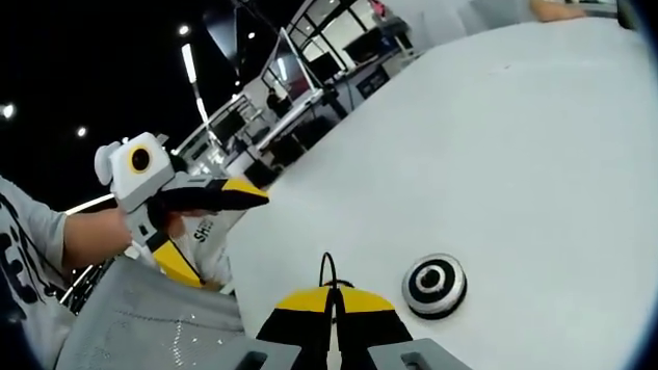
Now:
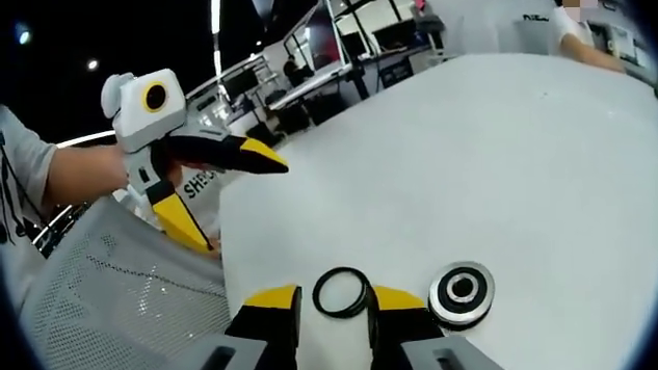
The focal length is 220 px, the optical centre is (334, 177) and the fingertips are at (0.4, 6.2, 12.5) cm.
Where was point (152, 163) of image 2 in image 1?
[149, 218]
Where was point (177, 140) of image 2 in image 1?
[169, 194]
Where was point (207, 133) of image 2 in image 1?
[193, 182]
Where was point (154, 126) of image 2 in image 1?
[145, 185]
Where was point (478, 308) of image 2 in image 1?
[447, 296]
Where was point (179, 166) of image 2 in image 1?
[178, 217]
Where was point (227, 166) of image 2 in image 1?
[217, 208]
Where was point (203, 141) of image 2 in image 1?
[191, 190]
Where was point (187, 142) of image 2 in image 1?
[178, 194]
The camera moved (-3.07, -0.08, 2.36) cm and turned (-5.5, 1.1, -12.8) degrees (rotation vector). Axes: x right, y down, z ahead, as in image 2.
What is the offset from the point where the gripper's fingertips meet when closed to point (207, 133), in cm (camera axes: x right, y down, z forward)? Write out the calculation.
Match in image 1: (193, 182)
Lens distortion: too large to triangulate
Estimated depth ≈ 18.1 cm
Right of the camera ≈ -12.1 cm
Down from the camera ≈ -4.1 cm
From the fingertips = (right, down, depth) - fingertips = (-12.1, -4.1, 18.1) - (0.4, 6.2, 12.5) = (-12.5, -10.3, 5.6) cm
Is that point where the fingertips would close? no
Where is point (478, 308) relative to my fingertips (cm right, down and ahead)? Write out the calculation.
Match in image 1: (447, 296)
Lens distortion: too large to triangulate
Estimated depth ≈ 8.6 cm
Right of the camera ≈ 7.9 cm
Down from the camera ≈ 7.2 cm
From the fingertips = (right, down, depth) - fingertips = (7.9, 7.2, 8.6) - (0.4, 6.2, 12.5) = (7.5, 1.0, -3.9) cm
Is that point where the fingertips would close? no
